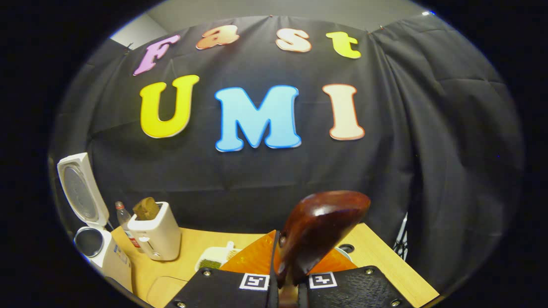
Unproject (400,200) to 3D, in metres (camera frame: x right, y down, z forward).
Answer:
(0.595, 0.241, 0.548)

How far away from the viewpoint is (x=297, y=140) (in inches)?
24.40

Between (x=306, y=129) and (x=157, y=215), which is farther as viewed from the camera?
(x=306, y=129)

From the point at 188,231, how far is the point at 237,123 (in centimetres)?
53.5

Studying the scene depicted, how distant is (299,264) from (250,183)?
1.849 ft

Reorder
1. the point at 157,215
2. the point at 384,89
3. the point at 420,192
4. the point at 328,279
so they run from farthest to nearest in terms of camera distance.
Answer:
the point at 384,89
the point at 420,192
the point at 157,215
the point at 328,279

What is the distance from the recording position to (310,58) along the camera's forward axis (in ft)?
2.066

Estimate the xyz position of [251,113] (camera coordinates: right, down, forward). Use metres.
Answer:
(-0.092, -0.184, 0.608)

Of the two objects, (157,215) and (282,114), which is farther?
(282,114)

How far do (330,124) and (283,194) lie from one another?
376 mm

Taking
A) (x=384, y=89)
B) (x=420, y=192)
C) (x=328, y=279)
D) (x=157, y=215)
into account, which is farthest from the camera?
(x=384, y=89)

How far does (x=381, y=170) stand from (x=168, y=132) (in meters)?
0.952

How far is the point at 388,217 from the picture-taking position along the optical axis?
1.861 feet

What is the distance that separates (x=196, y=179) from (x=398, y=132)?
0.924 meters

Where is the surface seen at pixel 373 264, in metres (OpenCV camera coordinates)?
(0.275, 0.349, 0.275)

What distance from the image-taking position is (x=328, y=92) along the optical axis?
62.5 centimetres

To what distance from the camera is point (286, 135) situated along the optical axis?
61.8 centimetres

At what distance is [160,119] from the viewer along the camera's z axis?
1.811ft

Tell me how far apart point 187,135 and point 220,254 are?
510 millimetres

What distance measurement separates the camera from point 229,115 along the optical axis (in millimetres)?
598

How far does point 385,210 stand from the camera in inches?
22.52

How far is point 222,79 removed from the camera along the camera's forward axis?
590mm

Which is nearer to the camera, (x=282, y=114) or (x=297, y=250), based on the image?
(x=297, y=250)
